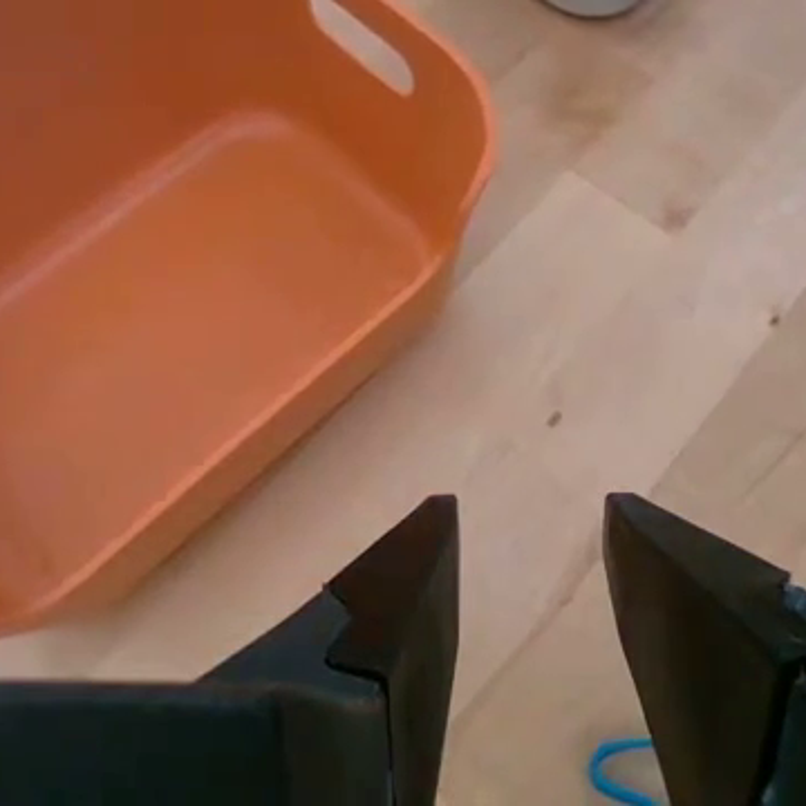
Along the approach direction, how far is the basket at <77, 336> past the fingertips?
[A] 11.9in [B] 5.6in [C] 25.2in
B
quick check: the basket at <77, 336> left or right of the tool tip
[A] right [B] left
B
